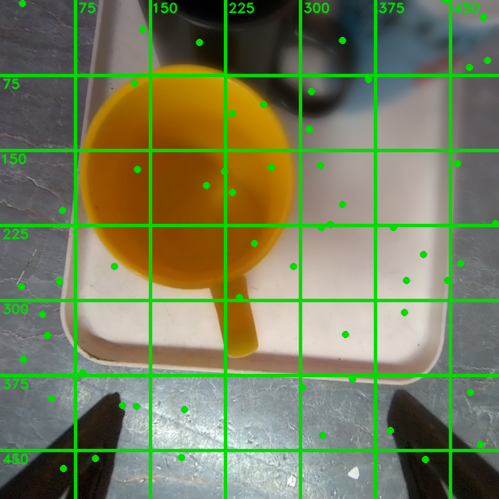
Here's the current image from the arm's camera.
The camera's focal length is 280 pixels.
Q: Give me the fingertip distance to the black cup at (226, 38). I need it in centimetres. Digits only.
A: 13.6
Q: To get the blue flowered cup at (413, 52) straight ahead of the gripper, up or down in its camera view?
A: up
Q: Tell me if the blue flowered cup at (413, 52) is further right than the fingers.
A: Yes
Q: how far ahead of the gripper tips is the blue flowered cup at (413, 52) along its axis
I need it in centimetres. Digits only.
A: 9.8
